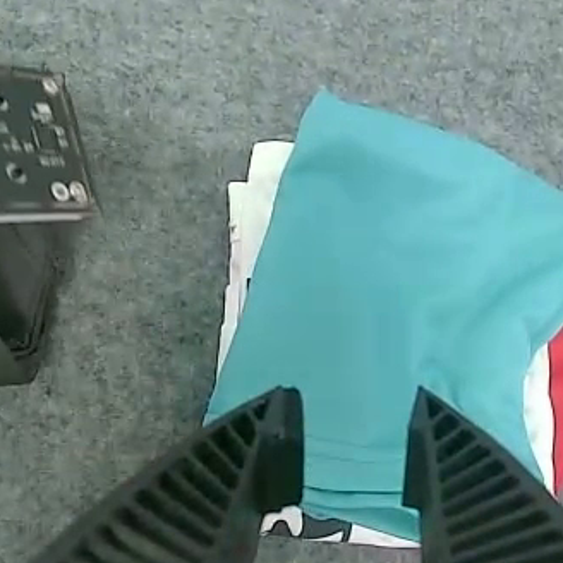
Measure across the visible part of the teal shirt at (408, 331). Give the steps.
True span ~ 16.4 cm
Endpoints: (349, 519), (470, 141)
Span in the image = sqrt((470 - 349)**2 + (519 - 141)**2) = 397 px
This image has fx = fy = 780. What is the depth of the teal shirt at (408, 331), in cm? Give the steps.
Distance from the camera = focal length * true span / span in the image = 780 * 16.4 / 397 = 32.2 cm
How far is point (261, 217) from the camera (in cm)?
33.6
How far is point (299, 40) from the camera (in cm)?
39.6
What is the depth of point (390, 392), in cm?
29.9
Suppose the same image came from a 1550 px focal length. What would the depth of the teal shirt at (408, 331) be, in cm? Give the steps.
Distance from the camera = focal length * true span / span in the image = 1550 * 16.4 / 397 = 64.0 cm
